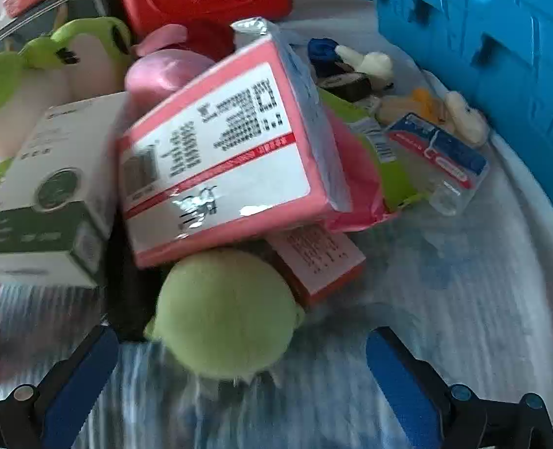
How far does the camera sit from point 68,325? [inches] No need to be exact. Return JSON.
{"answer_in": 6}

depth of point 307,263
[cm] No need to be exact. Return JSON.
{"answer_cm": 16}

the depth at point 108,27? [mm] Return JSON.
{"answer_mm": 229}

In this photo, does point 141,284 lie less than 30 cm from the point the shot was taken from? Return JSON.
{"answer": true}

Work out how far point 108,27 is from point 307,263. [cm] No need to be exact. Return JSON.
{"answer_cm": 31}

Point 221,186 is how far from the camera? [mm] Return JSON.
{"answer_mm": 124}

